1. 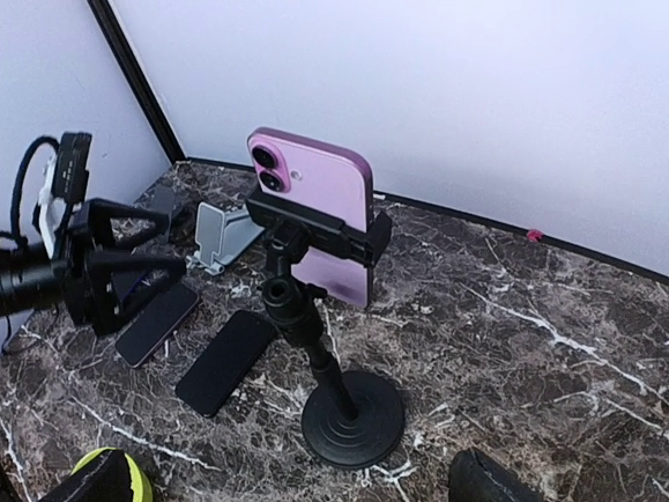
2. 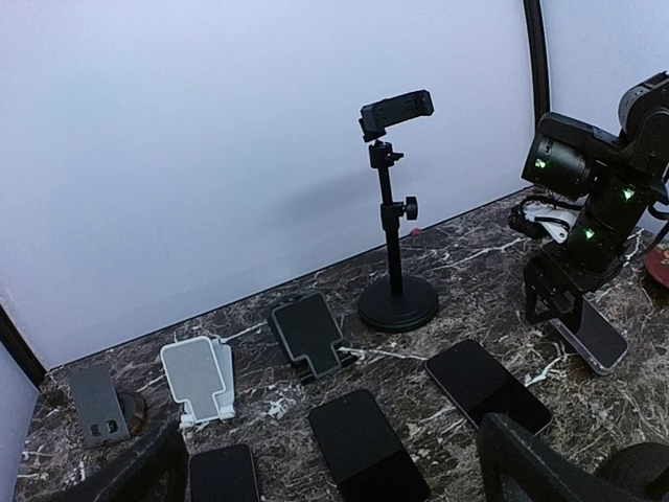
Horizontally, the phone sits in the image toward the right.
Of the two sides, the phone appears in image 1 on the left.
